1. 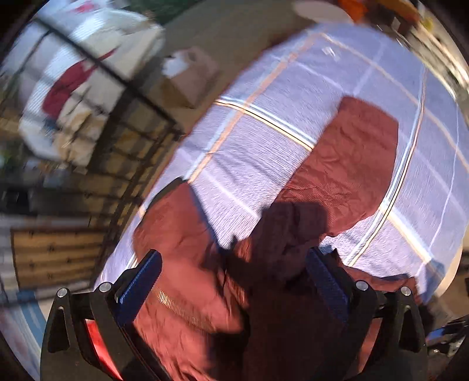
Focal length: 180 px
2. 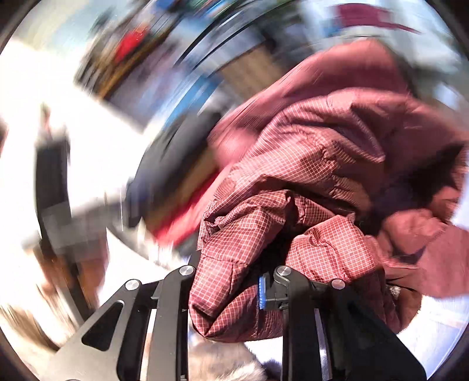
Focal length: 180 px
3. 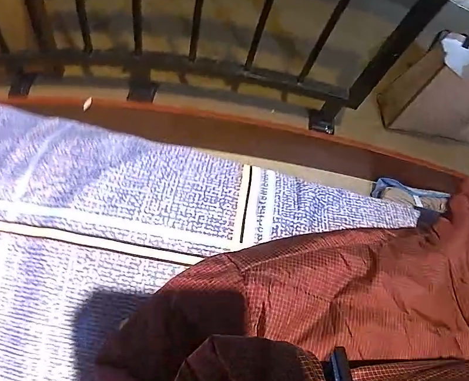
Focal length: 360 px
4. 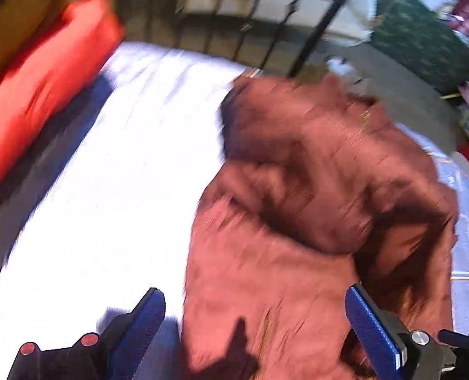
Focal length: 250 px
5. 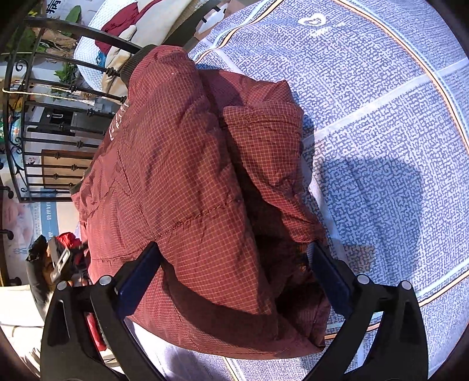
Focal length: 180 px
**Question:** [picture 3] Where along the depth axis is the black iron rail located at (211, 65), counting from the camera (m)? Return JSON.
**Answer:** {"estimate_m": 0.695}

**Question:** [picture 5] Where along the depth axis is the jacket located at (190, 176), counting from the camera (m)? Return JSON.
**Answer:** {"estimate_m": 0.088}

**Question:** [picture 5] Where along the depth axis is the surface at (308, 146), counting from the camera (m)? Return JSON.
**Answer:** {"estimate_m": 0.117}

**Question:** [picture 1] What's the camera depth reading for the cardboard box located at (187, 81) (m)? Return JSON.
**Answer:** {"estimate_m": 0.666}

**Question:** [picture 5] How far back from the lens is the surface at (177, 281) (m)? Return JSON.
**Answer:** {"estimate_m": 0.094}

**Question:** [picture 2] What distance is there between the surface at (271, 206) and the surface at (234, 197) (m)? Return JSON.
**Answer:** {"estimate_m": 0.021}

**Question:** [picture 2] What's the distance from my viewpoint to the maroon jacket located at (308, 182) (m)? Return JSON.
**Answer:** {"estimate_m": 0.101}

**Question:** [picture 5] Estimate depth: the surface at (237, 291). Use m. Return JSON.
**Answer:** {"estimate_m": 0.078}

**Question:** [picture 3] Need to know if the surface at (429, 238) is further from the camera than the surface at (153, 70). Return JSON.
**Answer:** {"estimate": false}

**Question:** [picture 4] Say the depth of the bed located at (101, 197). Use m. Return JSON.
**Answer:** {"estimate_m": 0.265}

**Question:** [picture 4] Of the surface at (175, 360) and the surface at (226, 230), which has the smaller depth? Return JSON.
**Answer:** {"estimate": "surface at (175, 360)"}

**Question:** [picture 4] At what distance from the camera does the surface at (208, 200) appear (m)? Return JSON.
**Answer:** {"estimate_m": 0.283}

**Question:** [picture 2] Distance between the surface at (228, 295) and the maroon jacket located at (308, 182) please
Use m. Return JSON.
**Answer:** {"estimate_m": 0.076}

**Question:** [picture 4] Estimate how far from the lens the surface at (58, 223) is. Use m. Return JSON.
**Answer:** {"estimate_m": 0.237}

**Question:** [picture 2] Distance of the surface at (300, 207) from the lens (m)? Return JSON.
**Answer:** {"estimate_m": 0.103}

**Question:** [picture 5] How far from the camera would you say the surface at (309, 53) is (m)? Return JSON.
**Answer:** {"estimate_m": 0.108}

